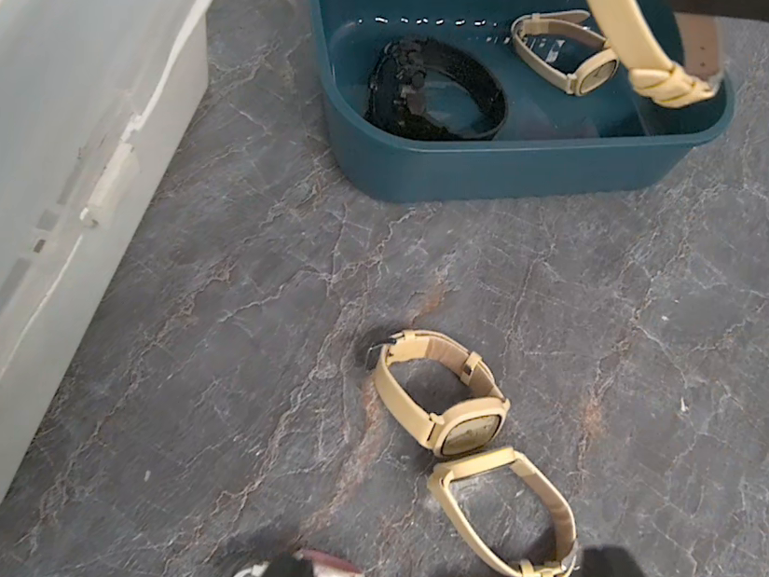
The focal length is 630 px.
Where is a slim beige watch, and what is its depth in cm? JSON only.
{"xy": [565, 26], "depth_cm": 43.0}
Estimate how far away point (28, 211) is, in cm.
21.1
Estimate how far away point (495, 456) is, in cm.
26.2
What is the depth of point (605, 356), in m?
0.34
